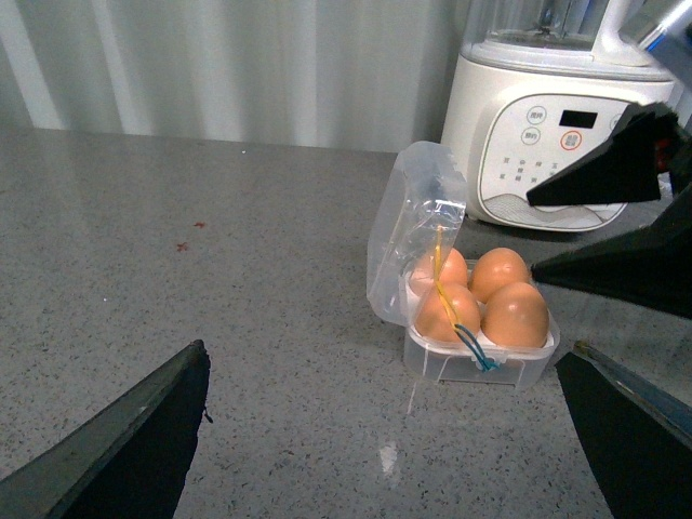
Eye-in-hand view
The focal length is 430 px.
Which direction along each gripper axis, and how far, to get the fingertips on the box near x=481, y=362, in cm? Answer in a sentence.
Move 7.4 cm right, 11.3 cm down and 12.0 cm forward.
